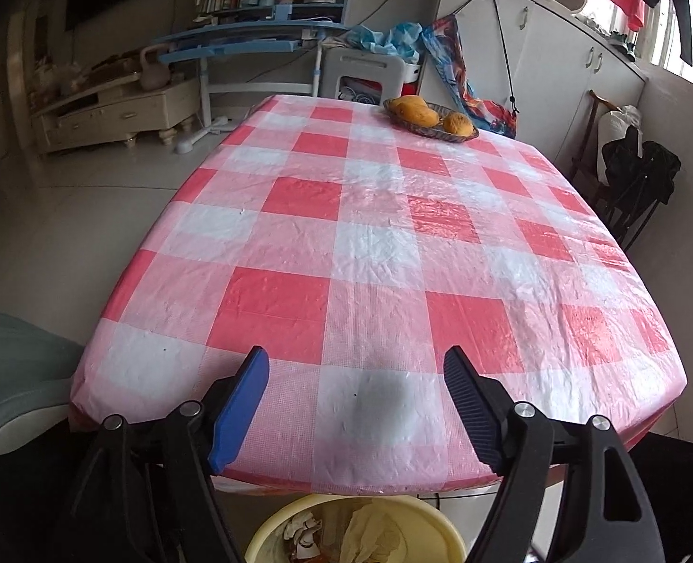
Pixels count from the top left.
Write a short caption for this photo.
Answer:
Gripper facing a checked tablecloth
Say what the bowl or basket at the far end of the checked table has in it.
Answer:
Orange-yellow fruit
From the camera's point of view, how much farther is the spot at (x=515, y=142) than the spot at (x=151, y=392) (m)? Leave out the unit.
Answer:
0.321
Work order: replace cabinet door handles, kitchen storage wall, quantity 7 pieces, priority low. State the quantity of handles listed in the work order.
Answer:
7 pieces
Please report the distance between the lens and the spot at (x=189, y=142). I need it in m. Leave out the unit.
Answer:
1.139
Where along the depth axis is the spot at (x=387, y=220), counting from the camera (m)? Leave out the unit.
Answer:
0.213
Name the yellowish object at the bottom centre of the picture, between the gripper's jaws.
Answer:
A trash bin
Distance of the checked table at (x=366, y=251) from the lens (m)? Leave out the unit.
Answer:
0.187
